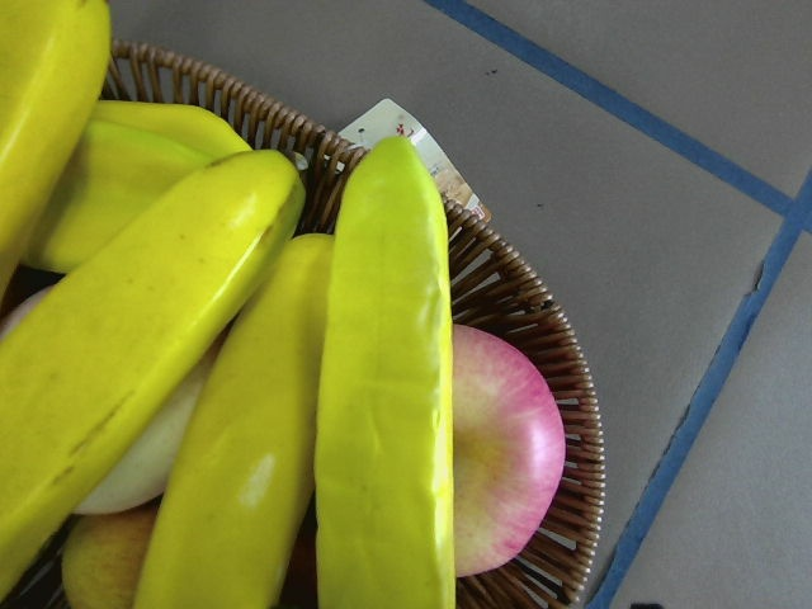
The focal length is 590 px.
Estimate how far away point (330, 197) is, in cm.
23.1
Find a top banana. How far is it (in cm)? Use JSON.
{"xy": [55, 41], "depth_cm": 15.6}
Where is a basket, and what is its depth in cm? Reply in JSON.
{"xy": [500, 297], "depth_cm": 23.0}
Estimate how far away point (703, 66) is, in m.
0.276
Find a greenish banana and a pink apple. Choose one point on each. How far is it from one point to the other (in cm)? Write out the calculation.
Greenish banana: at (94, 360), depth ≈ 14.4 cm
Pink apple: at (509, 428), depth ≈ 17.5 cm
Offset in the image plane ≈ 11.0 cm
Depth offset = 17.5 - 14.4 = 3.1 cm
Total distance = √(offset in the image plane² + depth offset²) = √(11.0² + 3.1²) = 11.4 cm
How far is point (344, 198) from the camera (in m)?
0.172
